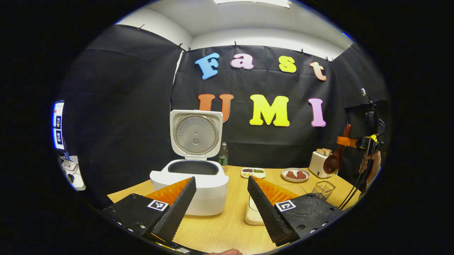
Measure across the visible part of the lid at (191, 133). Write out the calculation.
Real size ≈ 22.5 cm
Edge pixels: (170, 133), (221, 135)
Apparent size = √((221 - 170)² + (135 - 133)²) = 51 px
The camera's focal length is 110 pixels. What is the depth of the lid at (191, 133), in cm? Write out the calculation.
Distance from the camera = focal length × real size / apparent size = 110 × 22.5 / 51 = 48.5 cm
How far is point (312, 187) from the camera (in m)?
0.366
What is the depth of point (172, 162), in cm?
41.2
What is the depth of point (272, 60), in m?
0.832
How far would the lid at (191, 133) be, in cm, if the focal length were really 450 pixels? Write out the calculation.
Distance from the camera = focal length × real size / apparent size = 450 × 22.5 / 51 = 198.5 cm
